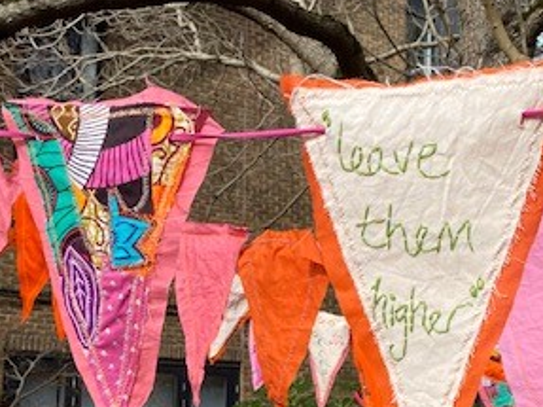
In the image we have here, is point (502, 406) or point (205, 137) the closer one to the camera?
point (205, 137)

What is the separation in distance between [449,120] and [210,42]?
8.03m

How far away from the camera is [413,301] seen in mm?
2570

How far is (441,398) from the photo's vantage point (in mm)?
2470

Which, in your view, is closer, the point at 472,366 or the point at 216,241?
the point at 472,366

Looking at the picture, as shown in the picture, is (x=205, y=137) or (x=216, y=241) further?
(x=216, y=241)

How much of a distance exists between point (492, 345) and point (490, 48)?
4.19 m

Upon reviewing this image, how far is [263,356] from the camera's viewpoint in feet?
16.2

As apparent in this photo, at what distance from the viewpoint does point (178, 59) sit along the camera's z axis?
9029 millimetres

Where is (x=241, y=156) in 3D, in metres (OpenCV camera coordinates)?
(-0.43, -0.65, 12.22)

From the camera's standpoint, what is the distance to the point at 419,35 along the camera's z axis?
13246 mm

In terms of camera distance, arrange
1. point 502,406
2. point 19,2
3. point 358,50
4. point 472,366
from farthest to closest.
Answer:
point 502,406 > point 358,50 > point 19,2 > point 472,366

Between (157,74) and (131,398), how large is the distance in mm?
8678

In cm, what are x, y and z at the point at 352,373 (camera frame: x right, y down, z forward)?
(109, 228, 1157)

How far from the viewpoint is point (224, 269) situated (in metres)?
4.31

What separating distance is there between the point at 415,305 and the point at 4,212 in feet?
8.46

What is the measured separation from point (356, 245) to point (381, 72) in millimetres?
8398

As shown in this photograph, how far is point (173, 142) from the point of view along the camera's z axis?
9.93 feet

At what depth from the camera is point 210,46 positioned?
34.0 feet

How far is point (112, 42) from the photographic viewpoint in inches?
434

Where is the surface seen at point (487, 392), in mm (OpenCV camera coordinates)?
(2256, 1989, 9140)

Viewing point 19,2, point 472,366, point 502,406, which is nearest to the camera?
point 472,366

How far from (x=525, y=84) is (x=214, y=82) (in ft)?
32.3
